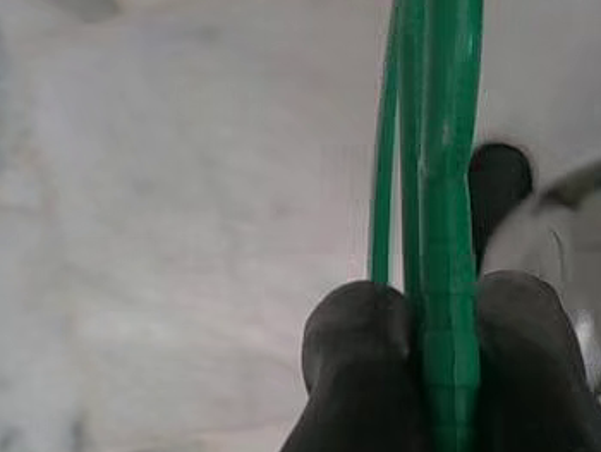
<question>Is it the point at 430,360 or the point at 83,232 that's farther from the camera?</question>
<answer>The point at 83,232</answer>
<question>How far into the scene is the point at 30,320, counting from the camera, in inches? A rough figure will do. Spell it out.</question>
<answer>Twenty-six inches</answer>
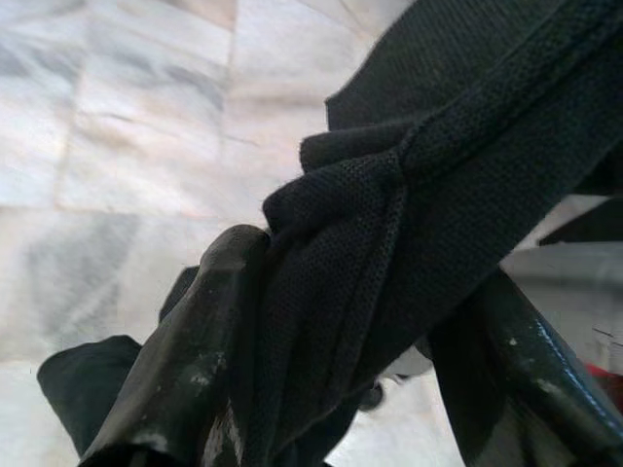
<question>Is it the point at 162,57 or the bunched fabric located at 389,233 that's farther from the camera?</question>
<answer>The point at 162,57</answer>
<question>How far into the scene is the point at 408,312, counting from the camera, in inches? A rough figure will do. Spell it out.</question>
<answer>Three inches</answer>
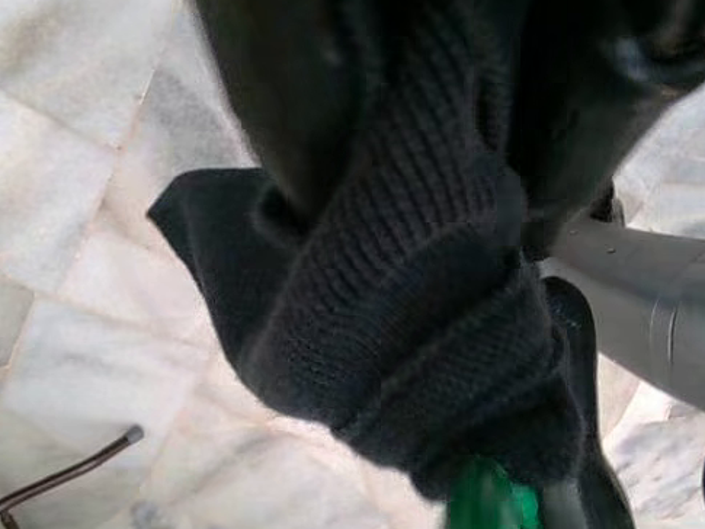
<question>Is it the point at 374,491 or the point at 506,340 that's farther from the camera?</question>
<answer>The point at 374,491</answer>
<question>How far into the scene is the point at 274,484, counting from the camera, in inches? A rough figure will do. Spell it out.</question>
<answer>Forty-three inches</answer>
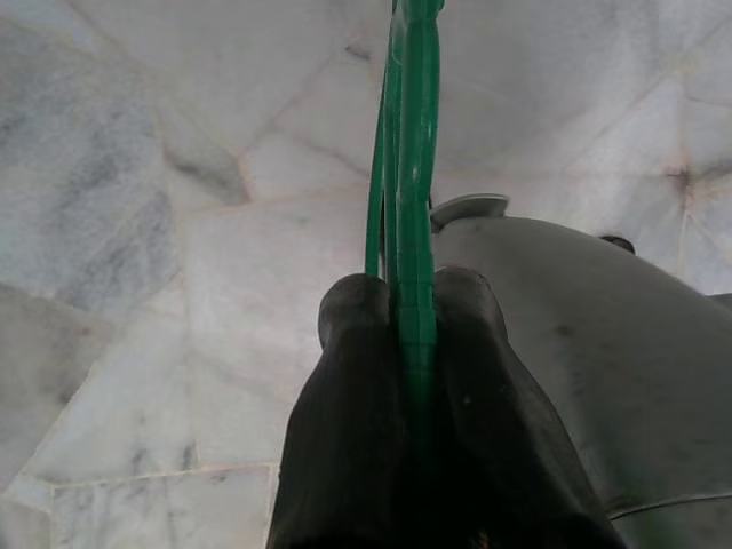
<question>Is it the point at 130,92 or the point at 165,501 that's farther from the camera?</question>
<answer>The point at 165,501</answer>
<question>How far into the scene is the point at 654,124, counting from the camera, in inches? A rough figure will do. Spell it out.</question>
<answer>Twenty-two inches</answer>
